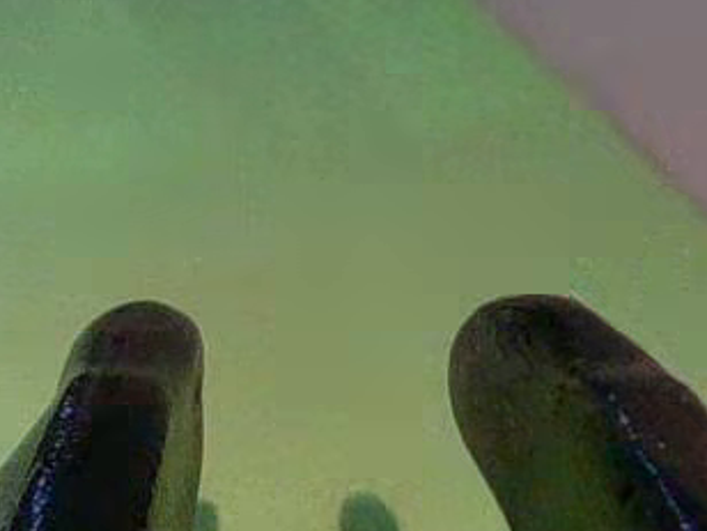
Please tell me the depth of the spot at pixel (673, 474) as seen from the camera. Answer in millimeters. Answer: Somewhere near 69 millimeters.
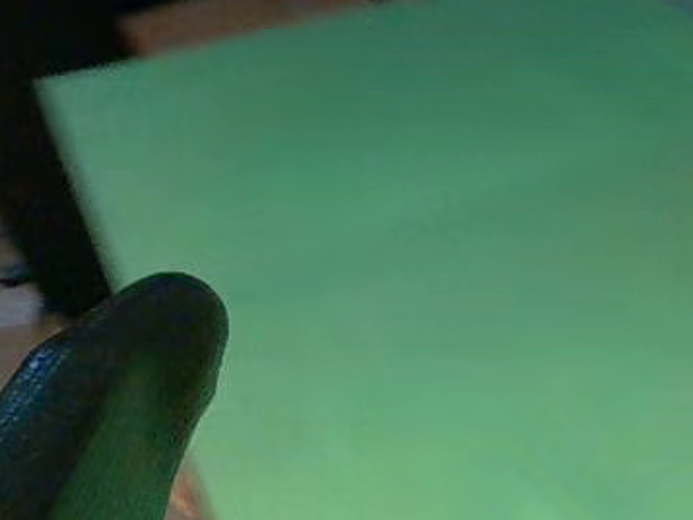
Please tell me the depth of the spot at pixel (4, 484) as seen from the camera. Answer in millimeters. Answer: Somewhere near 64 millimeters.
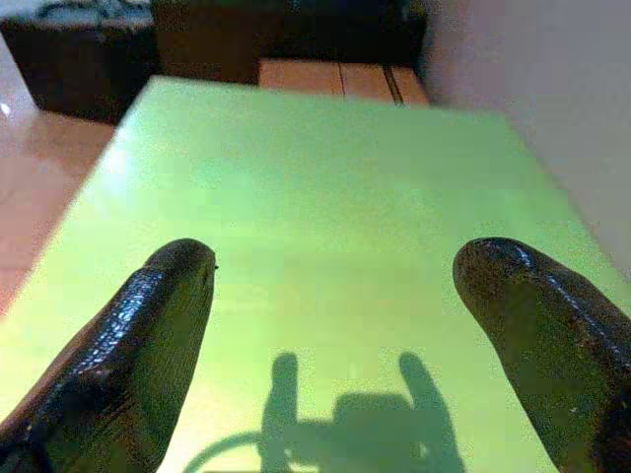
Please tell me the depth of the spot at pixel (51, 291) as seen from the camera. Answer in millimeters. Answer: Somewhere near 264 millimeters.
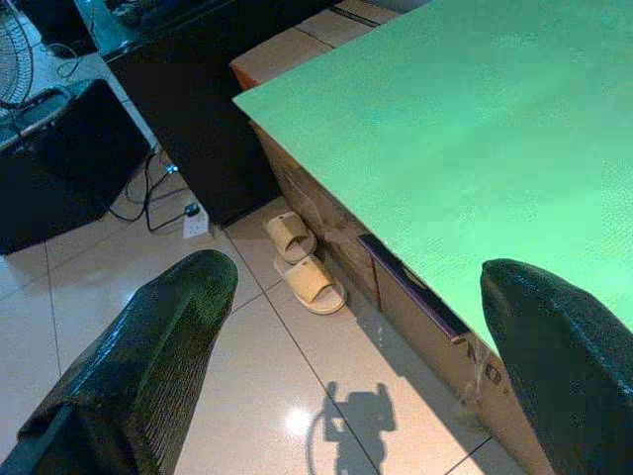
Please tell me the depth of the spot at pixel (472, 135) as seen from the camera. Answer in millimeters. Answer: Somewhere near 384 millimeters.
